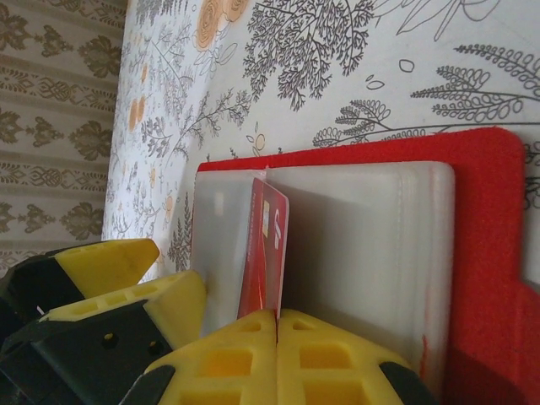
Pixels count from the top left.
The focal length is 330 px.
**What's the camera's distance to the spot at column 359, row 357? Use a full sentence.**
The spot at column 359, row 357 lies at roughly 2.6 in from the camera.

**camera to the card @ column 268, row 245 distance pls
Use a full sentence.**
The picture puts the card @ column 268, row 245 at a depth of 4.1 in.

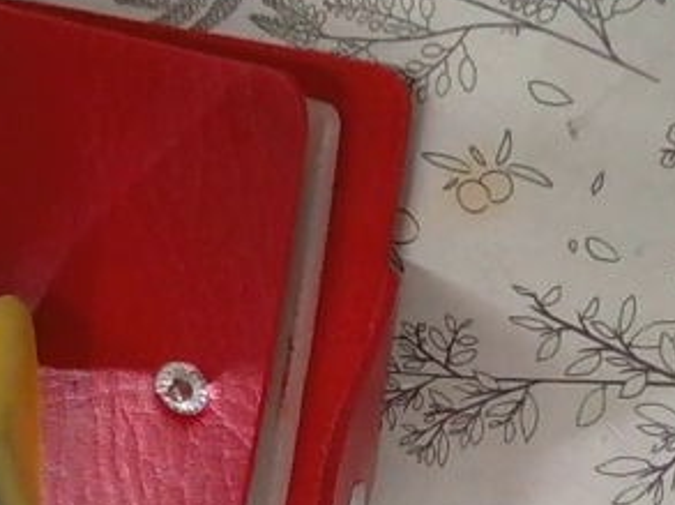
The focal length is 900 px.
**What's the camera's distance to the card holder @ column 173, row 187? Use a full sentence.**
The card holder @ column 173, row 187 lies at roughly 5.5 in from the camera.

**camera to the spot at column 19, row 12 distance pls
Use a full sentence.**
The picture puts the spot at column 19, row 12 at a depth of 5.8 in.

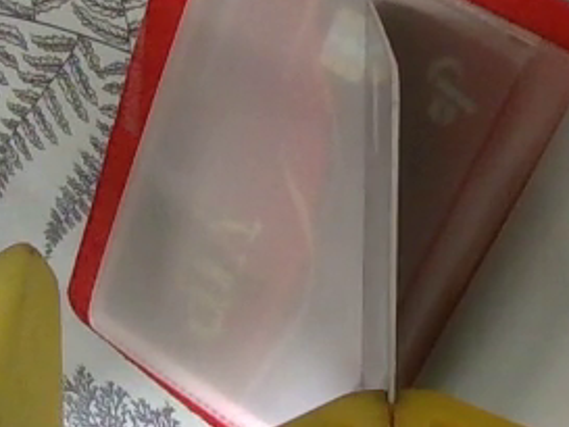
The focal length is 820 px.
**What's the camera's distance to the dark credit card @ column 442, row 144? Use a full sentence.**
The dark credit card @ column 442, row 144 lies at roughly 5.0 in from the camera.

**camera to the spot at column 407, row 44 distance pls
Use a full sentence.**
The picture puts the spot at column 407, row 44 at a depth of 4.9 in.

